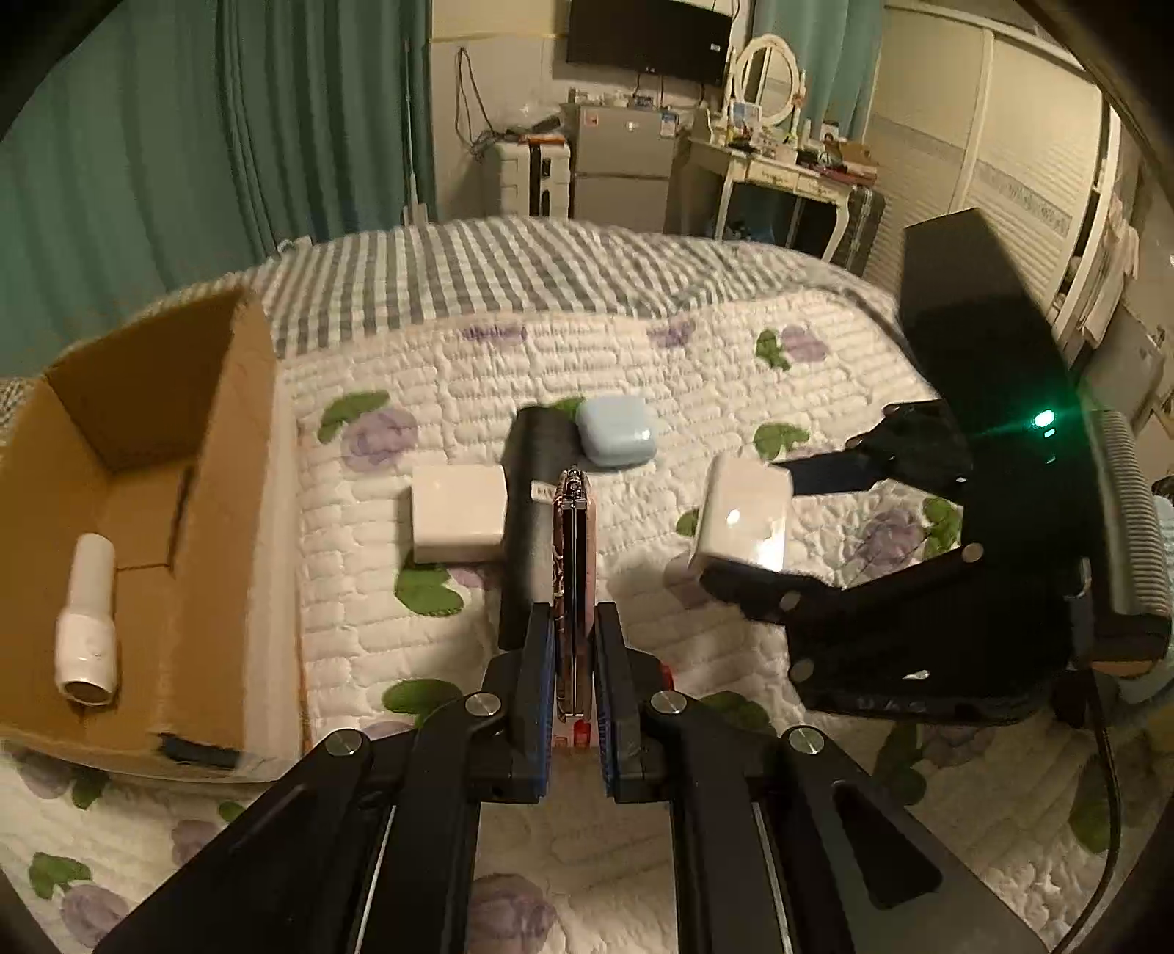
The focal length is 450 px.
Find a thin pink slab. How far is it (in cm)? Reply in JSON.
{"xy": [573, 588], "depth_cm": 10.2}
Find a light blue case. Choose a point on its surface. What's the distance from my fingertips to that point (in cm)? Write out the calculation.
Where the fingertips would meet: at (567, 620), depth ≈ 13.1 cm
Light blue case: at (615, 434), depth ≈ 26.7 cm
Ahead = object depth − fingertip depth = 26.7 − 13.1 = 13.6 cm
Right of the fingertips ≈ 2.8 cm
Down from the fingertips ≈ -7.5 cm
Total distance = √(ahead² + right² + down²) = √(13.6² + 2.8² + (-7.5)²) = 15.8 cm
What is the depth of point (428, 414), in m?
0.26
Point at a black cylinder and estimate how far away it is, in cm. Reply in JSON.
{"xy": [533, 514], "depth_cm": 22.5}
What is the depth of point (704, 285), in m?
0.39
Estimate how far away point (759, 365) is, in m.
0.31
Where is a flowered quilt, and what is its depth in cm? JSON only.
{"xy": [734, 353], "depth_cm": 31.9}
